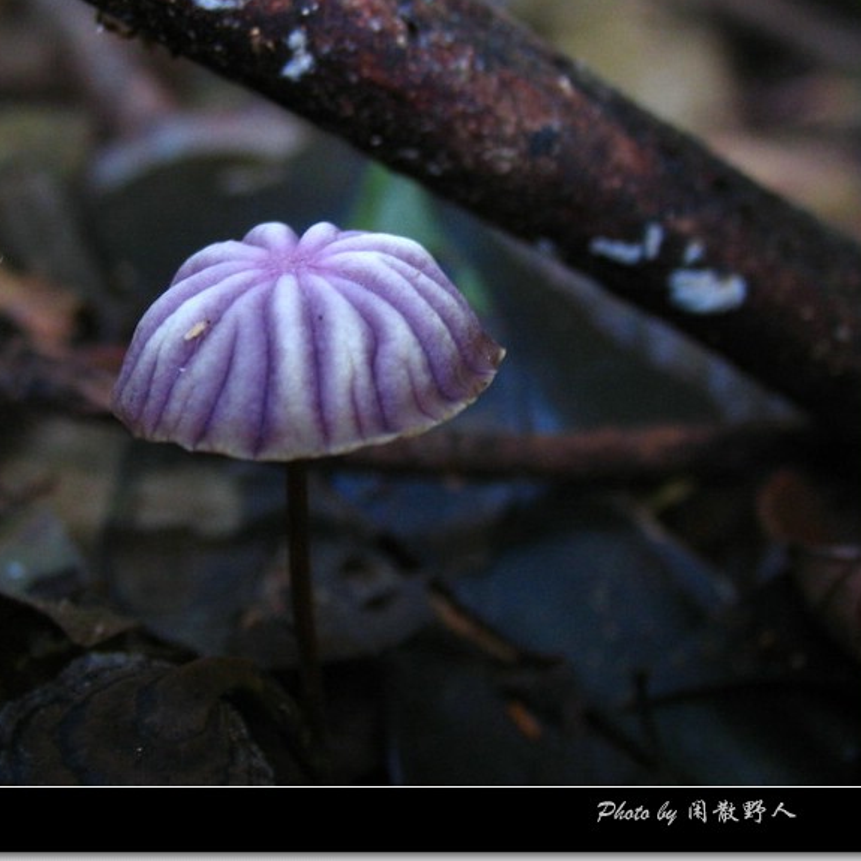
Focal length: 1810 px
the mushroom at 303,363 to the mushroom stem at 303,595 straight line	1 inch.
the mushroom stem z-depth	5 inches.
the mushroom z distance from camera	4 inches.
